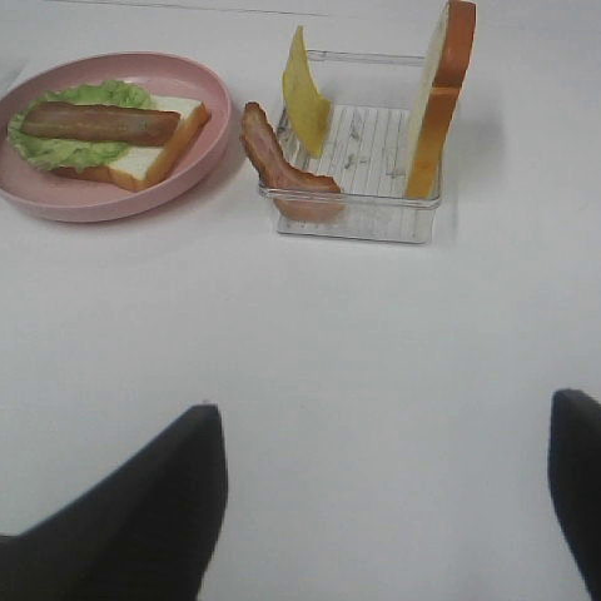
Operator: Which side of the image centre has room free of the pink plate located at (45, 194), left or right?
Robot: Right
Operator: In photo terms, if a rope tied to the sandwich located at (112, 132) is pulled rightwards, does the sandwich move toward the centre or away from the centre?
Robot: Toward the centre
